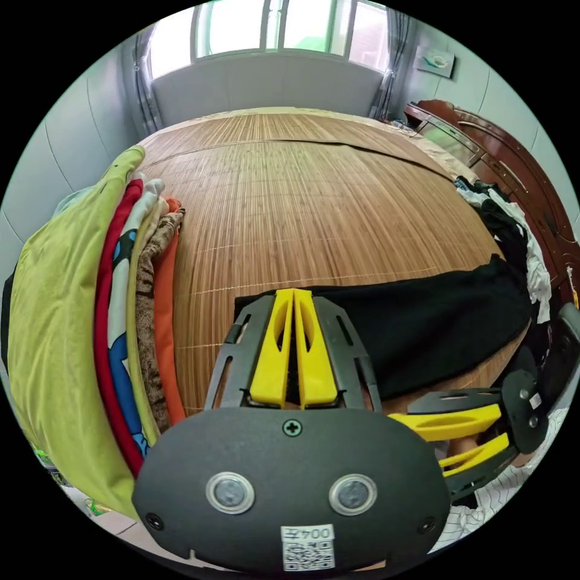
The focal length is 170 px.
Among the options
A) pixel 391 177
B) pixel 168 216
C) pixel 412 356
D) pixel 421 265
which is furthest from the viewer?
pixel 391 177

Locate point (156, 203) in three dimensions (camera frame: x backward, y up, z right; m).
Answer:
(-0.194, 0.144, -0.218)

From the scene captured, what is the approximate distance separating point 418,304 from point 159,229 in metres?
0.43

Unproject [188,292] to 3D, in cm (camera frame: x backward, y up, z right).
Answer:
(-23.4, 0.3, -16.2)

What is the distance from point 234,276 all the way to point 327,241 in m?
0.17

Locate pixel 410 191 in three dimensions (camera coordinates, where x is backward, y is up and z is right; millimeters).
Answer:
(-428, 347, 394)

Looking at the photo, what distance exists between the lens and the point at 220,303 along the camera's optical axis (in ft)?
0.75

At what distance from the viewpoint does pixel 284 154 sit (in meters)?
0.44

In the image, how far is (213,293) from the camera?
23.6 cm

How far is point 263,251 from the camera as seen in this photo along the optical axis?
27.2 centimetres

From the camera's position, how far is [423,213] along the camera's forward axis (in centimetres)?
38.0

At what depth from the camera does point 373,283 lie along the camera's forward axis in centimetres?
26.6

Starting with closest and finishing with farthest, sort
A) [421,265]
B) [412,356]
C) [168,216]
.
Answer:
[412,356], [168,216], [421,265]

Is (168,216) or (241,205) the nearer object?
(168,216)

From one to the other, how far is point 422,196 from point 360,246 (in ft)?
1.42

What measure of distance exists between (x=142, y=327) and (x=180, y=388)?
9.3cm

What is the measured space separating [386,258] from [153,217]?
40.9 centimetres

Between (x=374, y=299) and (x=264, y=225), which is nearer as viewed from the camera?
(x=374, y=299)

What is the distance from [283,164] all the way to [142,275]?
0.45m

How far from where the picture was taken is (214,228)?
0.29 meters

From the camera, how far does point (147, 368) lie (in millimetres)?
135

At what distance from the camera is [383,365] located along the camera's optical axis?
198 mm

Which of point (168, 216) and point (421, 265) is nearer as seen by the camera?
point (168, 216)
